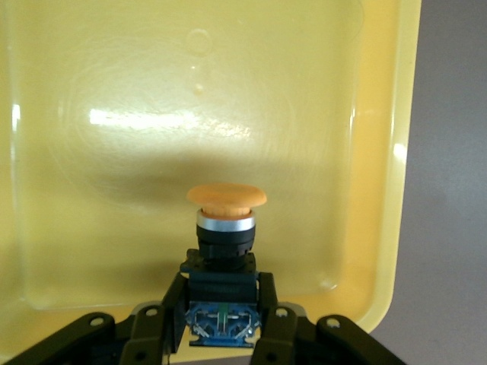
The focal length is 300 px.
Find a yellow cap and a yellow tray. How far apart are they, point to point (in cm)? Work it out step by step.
Yellow cap: pixel (227, 201), depth: about 14.6 cm
Yellow tray: pixel (135, 102), depth: about 18.3 cm
Gap across the image: about 8.4 cm
Depth gap = 18.3 - 14.6 = 3.7 cm
Straight-line distance = sqrt(gap across the image^2 + depth gap^2) = sqrt(8.4^2 + 3.7^2) = 9.2 cm
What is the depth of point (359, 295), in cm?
21.0
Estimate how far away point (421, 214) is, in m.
0.234
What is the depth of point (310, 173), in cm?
21.0
